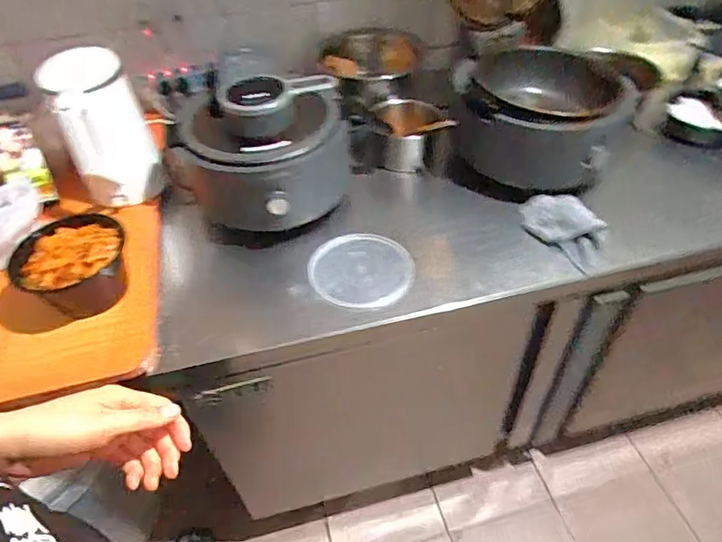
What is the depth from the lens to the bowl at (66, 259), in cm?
77.6
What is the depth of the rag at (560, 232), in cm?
85.9
